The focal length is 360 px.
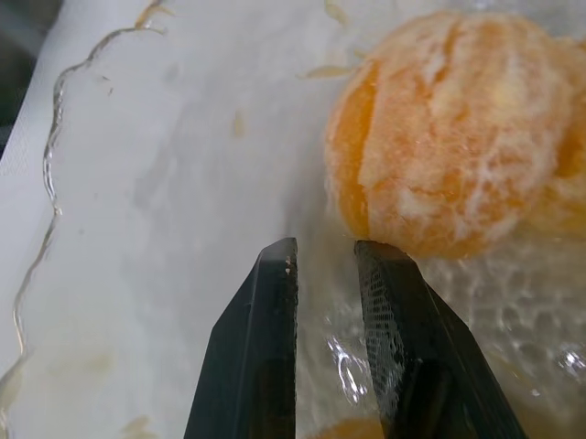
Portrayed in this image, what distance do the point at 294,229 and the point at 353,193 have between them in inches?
1.33

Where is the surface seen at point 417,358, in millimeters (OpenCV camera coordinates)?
(21, 23, 60)

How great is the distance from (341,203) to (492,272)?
0.04 m

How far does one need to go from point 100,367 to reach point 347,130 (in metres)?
0.12

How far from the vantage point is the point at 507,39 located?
0.254 feet

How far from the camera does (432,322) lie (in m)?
0.07

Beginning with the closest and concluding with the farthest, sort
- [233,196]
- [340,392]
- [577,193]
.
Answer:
[577,193] → [340,392] → [233,196]

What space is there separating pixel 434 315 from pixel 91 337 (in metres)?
0.12

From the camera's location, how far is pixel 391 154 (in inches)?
3.25

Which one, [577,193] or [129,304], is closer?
[577,193]

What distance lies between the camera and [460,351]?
0.06m

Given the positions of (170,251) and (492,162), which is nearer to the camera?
(492,162)

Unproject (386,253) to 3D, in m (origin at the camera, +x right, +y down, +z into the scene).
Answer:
(0.022, 0.008, 0.084)

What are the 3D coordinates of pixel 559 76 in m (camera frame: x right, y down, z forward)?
(0.057, -0.031, 0.075)

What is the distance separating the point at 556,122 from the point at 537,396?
68mm

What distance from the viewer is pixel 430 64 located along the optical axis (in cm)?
8.1

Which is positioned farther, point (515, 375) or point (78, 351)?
point (78, 351)

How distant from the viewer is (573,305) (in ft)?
0.30

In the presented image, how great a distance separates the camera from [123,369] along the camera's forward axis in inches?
5.02

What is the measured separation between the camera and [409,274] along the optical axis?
0.254 feet

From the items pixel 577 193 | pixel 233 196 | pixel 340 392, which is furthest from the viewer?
pixel 233 196

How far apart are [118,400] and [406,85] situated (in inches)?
5.31

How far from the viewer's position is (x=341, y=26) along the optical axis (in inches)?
5.33
